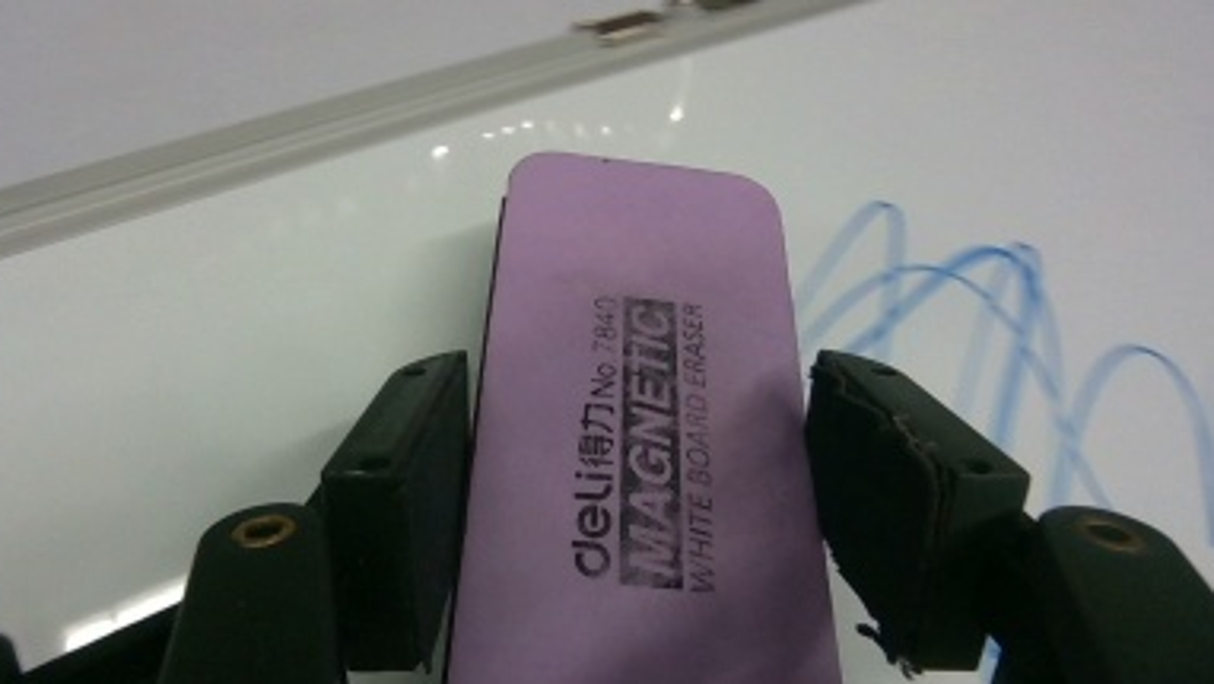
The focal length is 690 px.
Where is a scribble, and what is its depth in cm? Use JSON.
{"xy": [993, 275], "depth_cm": 16.3}
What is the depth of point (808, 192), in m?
0.17
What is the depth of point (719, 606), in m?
0.08
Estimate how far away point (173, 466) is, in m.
0.12
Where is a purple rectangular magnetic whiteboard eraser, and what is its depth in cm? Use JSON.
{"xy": [643, 647], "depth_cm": 7.7}
